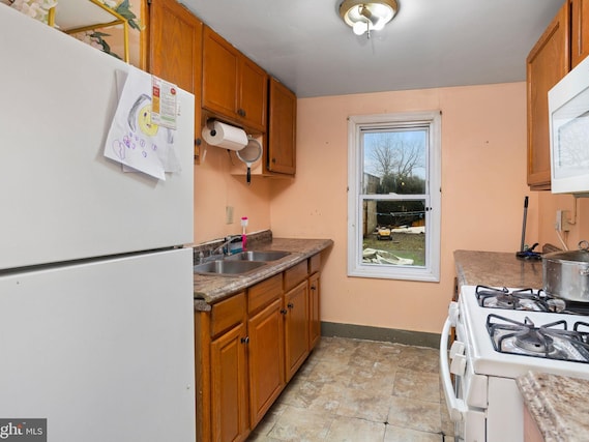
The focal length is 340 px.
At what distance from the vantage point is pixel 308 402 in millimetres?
2135

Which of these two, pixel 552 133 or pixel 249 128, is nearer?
pixel 552 133

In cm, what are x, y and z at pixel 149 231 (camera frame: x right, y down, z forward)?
(-38, 3, 91)

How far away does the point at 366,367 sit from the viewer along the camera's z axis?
2.55 metres

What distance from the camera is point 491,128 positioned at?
2708mm

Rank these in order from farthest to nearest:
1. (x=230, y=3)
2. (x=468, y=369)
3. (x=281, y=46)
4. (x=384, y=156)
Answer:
(x=384, y=156)
(x=281, y=46)
(x=230, y=3)
(x=468, y=369)

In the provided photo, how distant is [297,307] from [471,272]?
116 centimetres

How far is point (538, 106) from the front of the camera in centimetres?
175

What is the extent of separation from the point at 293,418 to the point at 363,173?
6.80ft

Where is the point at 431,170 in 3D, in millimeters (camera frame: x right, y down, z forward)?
(1190, -441, 2886)

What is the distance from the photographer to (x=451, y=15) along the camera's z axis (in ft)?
5.72

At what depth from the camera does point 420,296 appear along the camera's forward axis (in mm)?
2934

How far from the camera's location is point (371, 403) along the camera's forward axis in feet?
6.91

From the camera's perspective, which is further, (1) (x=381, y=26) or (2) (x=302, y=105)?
(2) (x=302, y=105)

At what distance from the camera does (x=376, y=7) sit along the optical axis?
1.65 metres

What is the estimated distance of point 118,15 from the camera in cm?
99

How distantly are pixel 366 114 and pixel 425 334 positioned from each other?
6.64ft

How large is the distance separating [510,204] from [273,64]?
2162 millimetres

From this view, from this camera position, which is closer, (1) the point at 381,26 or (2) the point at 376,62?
(1) the point at 381,26

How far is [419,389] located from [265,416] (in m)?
1.04

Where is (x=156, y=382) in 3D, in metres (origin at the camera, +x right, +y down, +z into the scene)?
(-0.37, 0.44, 0.93)

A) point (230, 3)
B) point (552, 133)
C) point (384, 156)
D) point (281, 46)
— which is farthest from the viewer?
point (384, 156)

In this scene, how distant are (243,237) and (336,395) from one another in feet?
4.24
